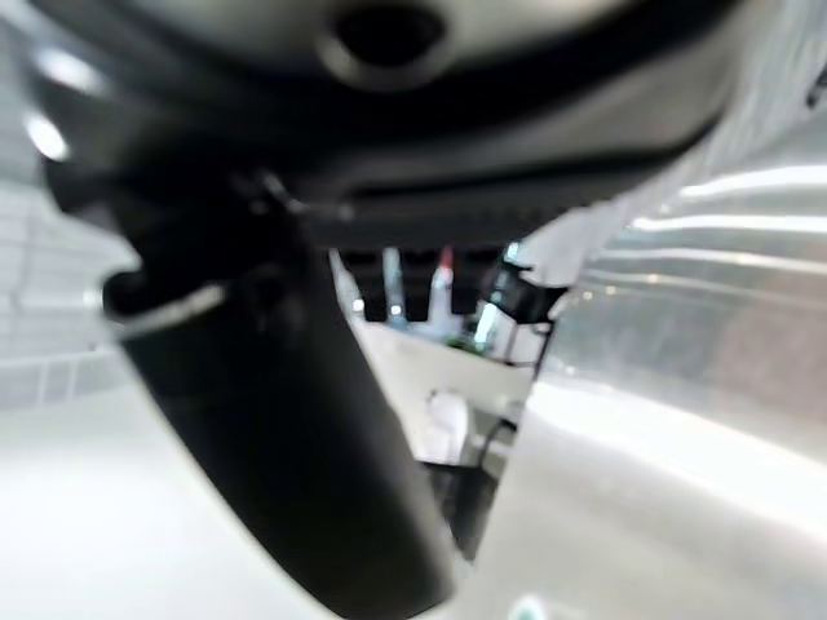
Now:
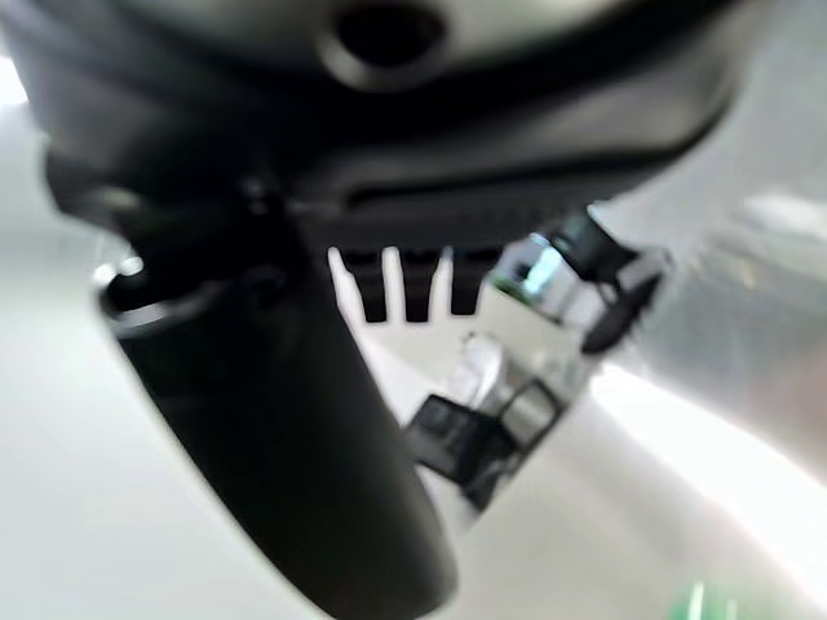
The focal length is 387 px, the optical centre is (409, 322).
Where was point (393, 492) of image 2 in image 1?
on the gripper
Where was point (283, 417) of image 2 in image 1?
on the gripper
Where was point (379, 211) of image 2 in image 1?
on the gripper
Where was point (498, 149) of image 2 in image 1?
on the gripper
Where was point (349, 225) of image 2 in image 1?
on the gripper
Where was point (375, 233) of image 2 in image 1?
on the gripper
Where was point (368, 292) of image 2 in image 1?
on the gripper
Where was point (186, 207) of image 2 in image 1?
on the gripper
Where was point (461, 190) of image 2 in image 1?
on the gripper
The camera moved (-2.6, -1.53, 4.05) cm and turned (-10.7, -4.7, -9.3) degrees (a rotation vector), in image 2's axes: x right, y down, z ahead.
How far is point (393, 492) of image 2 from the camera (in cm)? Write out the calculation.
Same point in image 1: it moves with the camera, so can't triangulate
Estimated depth ≈ 8.6 cm
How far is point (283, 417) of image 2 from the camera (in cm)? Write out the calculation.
Same point in image 1: it moves with the camera, so can't triangulate
Estimated depth ≈ 7.1 cm
